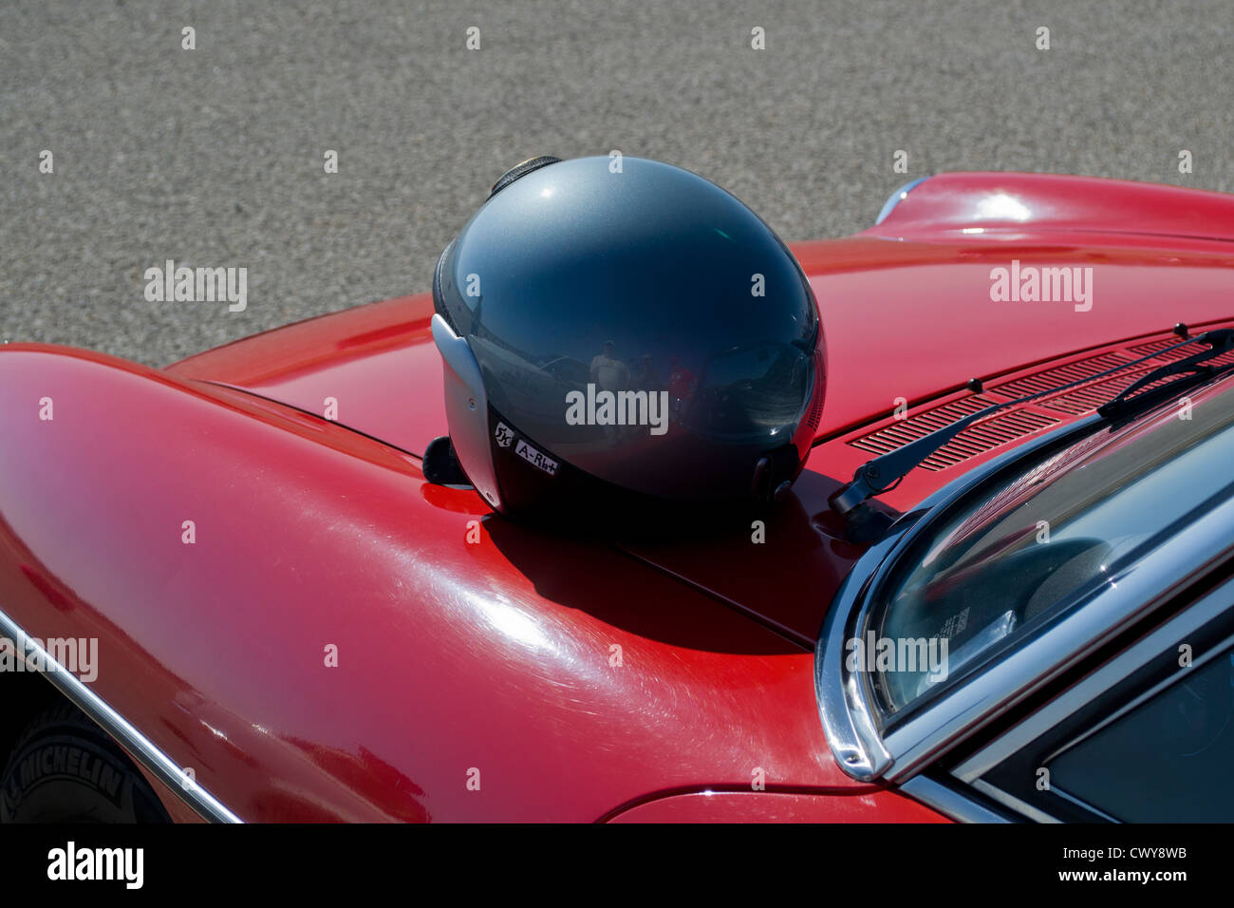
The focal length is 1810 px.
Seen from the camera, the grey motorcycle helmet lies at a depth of 1.16 m.
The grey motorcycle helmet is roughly 0.23 m across.
